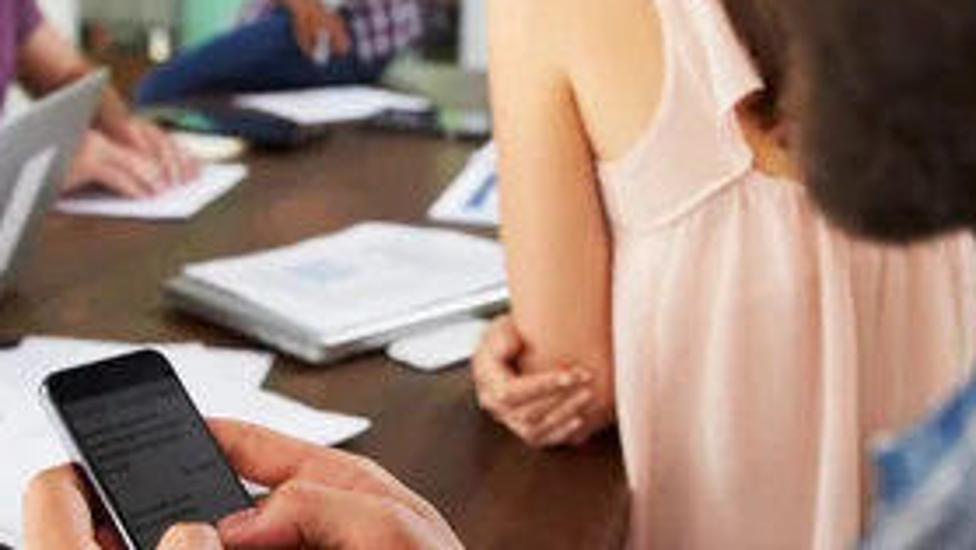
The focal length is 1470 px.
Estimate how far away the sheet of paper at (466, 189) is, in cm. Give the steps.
Edges: (488, 140), (488, 229)
Actual size: about 10.7 cm
Size in pixels = 229 - 140 = 89 px
Distance from the camera = focal length * actual size / size in pixels = 1470 * 10.7 / 89 = 176.7 cm
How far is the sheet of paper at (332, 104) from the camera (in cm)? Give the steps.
Edges: (243, 107), (422, 97)
Actual size: about 28.7 cm
Size in pixels = sqrt((422 - 243)^2 + (107 - 97)^2) = 179 px
Distance from the camera = focal length * actual size / size in pixels = 1470 * 28.7 / 179 = 235.7 cm
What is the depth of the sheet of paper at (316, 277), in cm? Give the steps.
Edges: (189, 309), (488, 239)
Actual size: about 29.5 cm
Size in pixels = sqrt((488 - 189)^2 + (309 - 239)^2) = 307 px
Distance from the camera = focal length * actual size / size in pixels = 1470 * 29.5 / 307 = 141.3 cm
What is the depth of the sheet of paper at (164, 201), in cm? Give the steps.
Edges: (55, 210), (248, 167)
Actual size: about 23.4 cm
Size in pixels = sqrt((248 - 55)^2 + (210 - 167)^2) = 198 px
Distance from the camera = focal length * actual size / size in pixels = 1470 * 23.4 / 198 = 173.7 cm
